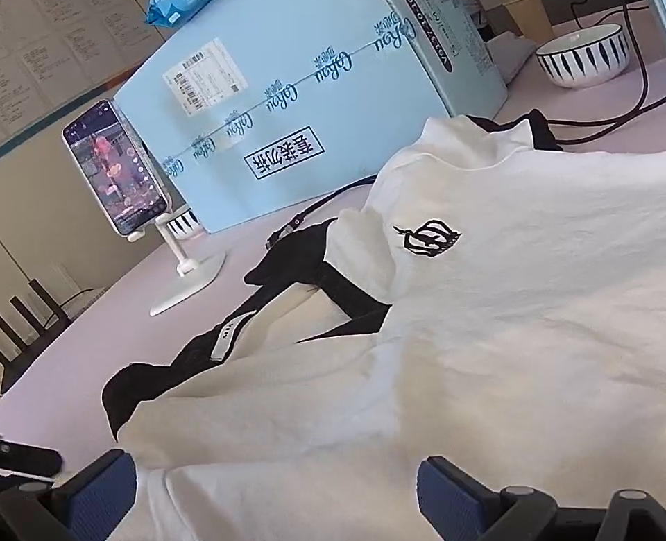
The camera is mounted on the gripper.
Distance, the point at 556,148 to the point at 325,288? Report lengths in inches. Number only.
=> 8.6
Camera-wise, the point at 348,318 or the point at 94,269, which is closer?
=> point at 348,318
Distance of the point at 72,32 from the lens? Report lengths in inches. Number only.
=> 76.3
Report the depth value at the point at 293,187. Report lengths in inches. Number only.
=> 26.7
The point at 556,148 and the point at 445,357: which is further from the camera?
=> point at 556,148
